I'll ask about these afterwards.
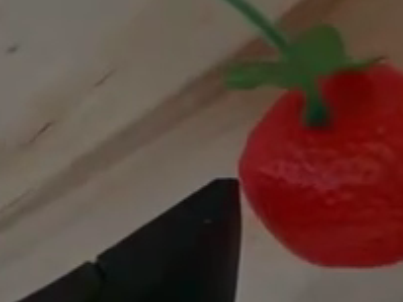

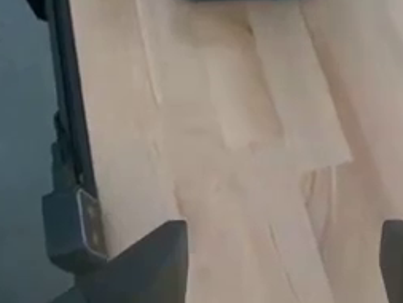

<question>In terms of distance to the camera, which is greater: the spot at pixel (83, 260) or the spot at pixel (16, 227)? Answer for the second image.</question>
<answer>the spot at pixel (16, 227)</answer>
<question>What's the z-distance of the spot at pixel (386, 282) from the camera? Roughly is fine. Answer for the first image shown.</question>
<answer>approximately 6 inches</answer>
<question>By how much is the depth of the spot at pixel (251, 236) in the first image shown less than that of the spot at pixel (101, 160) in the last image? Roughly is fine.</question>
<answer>10 inches</answer>
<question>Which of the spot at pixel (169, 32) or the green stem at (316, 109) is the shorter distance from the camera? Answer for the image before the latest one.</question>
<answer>the green stem at (316, 109)</answer>
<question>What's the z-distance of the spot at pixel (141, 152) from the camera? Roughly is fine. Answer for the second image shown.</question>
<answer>approximately 16 inches</answer>
